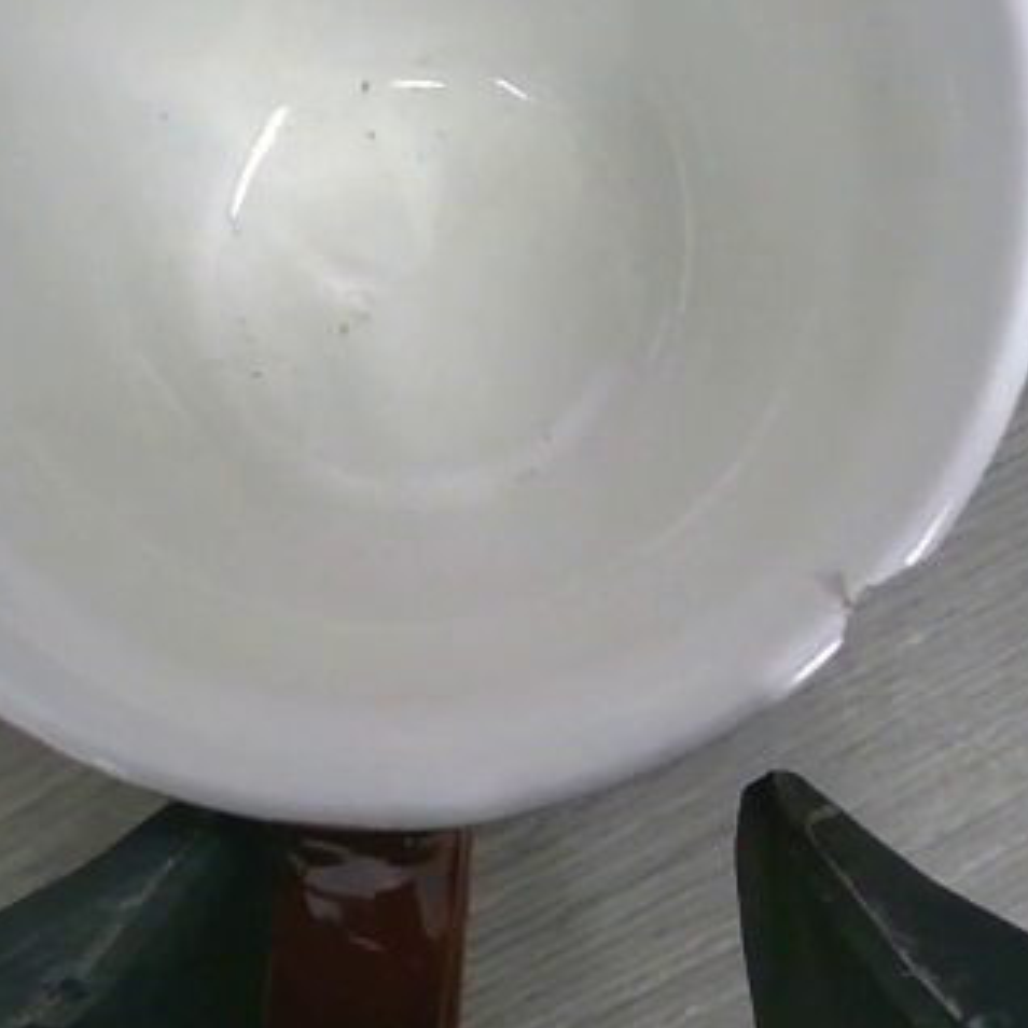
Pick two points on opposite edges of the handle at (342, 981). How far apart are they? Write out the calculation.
True span ≈ 1.8 cm
Endpoints: (273, 977), (460, 989)
Apparent span = √((460 − 273)² + (989 − 977)²) = 187 px
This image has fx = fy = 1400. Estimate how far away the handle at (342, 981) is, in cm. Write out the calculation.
Distance from the camera = focal length × true span / apparent span = 1400 × 1.8 / 187 = 13.5 cm
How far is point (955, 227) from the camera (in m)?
0.12
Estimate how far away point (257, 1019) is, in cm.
13.3
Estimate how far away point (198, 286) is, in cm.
17.3
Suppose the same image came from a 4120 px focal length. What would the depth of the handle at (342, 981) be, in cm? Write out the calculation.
Distance from the camera = focal length × true span / apparent span = 4120 × 1.8 / 187 = 39.7 cm
